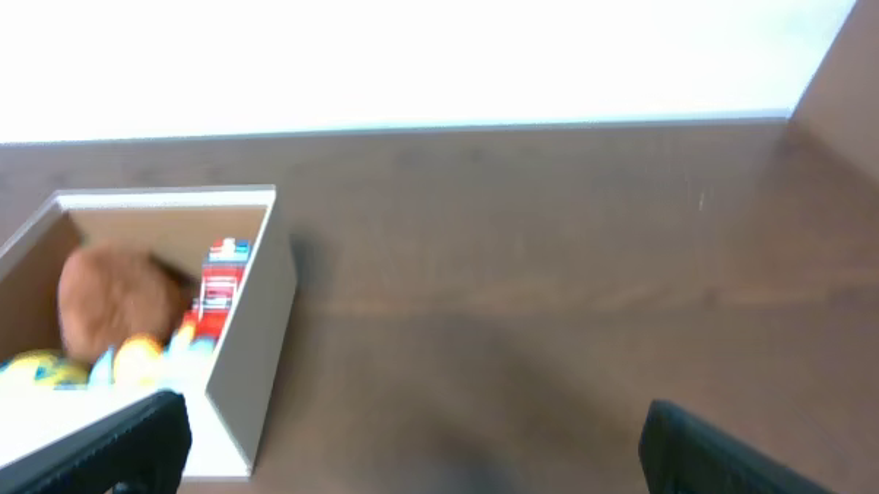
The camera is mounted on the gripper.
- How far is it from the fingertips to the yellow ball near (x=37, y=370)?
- Approx. 31.2 centimetres
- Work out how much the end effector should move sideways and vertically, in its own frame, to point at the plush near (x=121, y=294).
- Left by 20.5 centimetres and down by 9.0 centimetres
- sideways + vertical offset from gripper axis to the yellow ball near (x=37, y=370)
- Left by 23.6 centimetres and down by 11.5 centimetres
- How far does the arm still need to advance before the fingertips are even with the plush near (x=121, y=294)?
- Approx. 22.2 centimetres
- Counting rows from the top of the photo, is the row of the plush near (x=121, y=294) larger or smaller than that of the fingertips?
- Smaller
